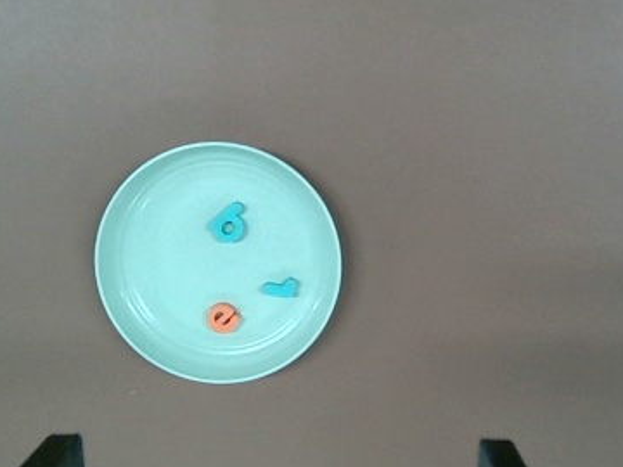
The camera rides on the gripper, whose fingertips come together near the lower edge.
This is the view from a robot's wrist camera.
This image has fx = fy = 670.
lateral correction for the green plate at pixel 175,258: left
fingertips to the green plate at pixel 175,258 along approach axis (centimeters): 39.3
